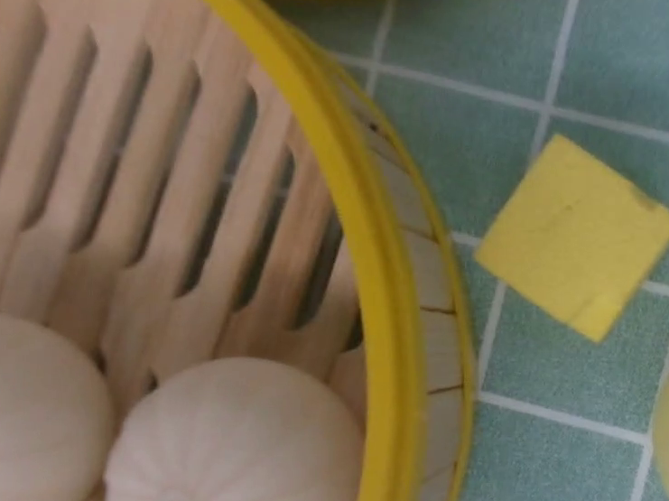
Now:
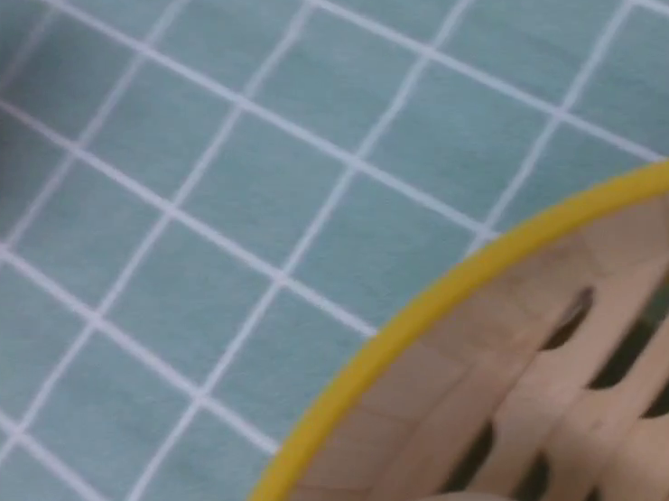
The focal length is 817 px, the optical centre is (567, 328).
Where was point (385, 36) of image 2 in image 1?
out of view
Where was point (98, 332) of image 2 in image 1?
out of view
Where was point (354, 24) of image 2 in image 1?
out of view
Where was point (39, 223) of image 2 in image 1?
out of view
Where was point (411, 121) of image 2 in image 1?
out of view
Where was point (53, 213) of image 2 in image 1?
out of view
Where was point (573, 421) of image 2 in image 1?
out of view
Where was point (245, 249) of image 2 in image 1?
out of view
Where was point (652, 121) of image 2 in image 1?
out of view
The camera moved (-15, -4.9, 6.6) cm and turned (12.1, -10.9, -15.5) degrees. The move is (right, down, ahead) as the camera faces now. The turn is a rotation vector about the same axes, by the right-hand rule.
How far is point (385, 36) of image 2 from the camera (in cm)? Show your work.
In image 1: out of view, so can't triangulate
Depth by eye ~ 23.7 cm
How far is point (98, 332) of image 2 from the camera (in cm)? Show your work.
In image 1: out of view, so can't triangulate
Depth by eye ~ 24.2 cm
